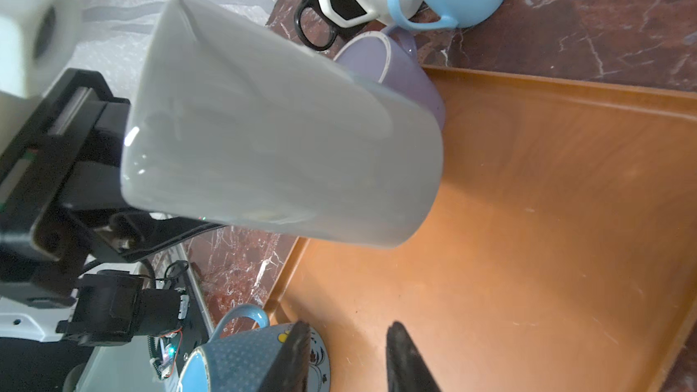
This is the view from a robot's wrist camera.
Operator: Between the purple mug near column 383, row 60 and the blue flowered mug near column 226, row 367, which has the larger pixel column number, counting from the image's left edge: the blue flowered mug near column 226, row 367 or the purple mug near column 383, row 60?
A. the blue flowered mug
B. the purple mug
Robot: B
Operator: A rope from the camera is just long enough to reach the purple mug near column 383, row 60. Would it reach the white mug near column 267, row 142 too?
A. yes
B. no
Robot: A
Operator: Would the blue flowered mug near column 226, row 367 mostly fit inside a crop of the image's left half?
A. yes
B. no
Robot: A
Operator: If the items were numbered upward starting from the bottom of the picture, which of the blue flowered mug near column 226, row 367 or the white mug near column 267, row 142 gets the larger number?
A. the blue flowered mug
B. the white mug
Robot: B
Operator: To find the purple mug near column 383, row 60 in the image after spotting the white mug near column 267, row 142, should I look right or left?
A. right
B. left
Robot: A
